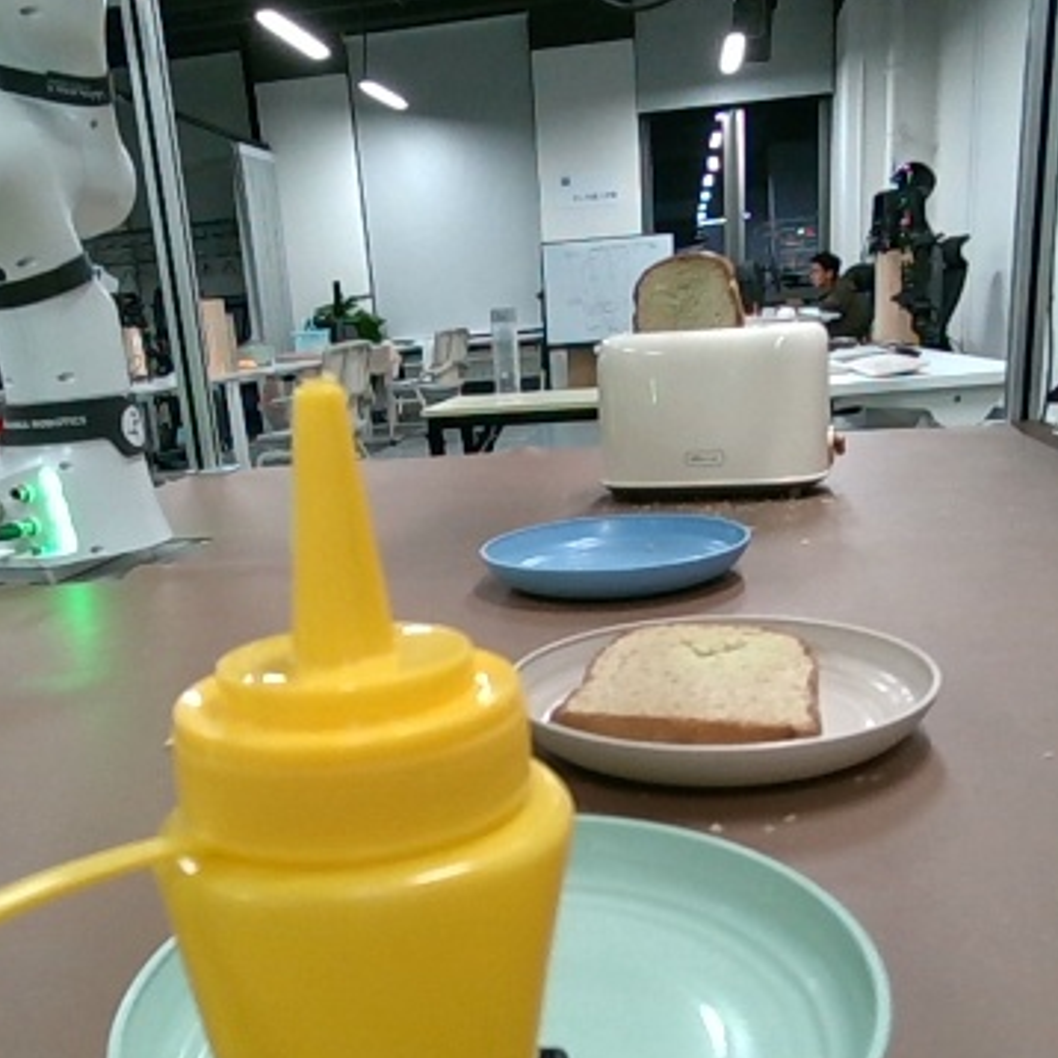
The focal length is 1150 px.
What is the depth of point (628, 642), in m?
0.59
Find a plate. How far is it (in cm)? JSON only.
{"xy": [713, 1018], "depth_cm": 30.8}
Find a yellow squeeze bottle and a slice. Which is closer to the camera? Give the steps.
Yellow squeeze bottle: pixel (364, 834), depth ≈ 10.1 cm
Slice: pixel (695, 681), depth ≈ 53.5 cm
Compare the depths: 10.1 < 53.5
Closer: yellow squeeze bottle
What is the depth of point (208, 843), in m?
0.10
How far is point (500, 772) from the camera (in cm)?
10.6
